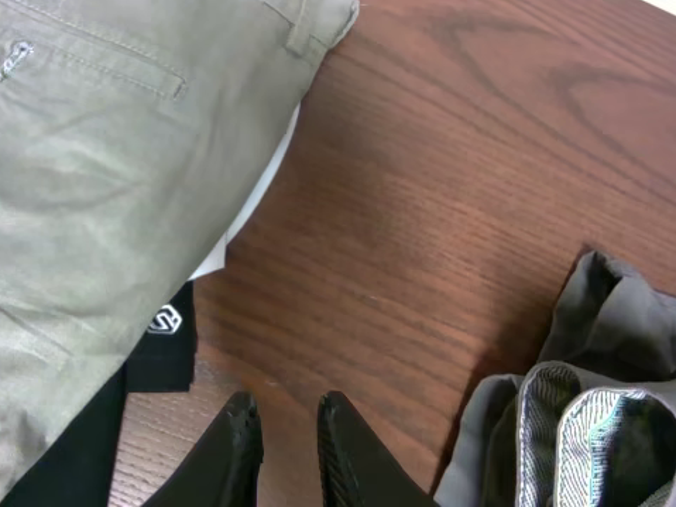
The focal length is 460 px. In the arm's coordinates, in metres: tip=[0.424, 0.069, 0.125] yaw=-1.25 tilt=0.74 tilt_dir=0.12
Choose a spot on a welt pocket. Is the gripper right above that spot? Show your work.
Welt pocket: pixel (68, 48)
Going straight down, the gripper lands at: (237, 394)
Offset right in the image ≈ -0.086 m
Offset up in the image ≈ 0.150 m
Image right, in the arm's axes = (cos(yaw), sin(yaw)) = (cos(-1.25), sin(-1.25)) = (0.315, -0.949)
Image up, in the arm's axes = (-sin(yaw), cos(yaw)) = (0.949, 0.315)
Move = offset right × image right + offset up × image up = -0.086 × (0.315, -0.949) + 0.150 × (0.949, 0.315) = (0.115, 0.129) m
Target = tip + move = (0.424, 0.069) + (0.115, 0.129) = (0.539, 0.198) m
Length of the move = √(0.115² + 0.129²) = 0.173 m
Lined up (within 0.02 m)? 0.173 ≥ 0.02, so no
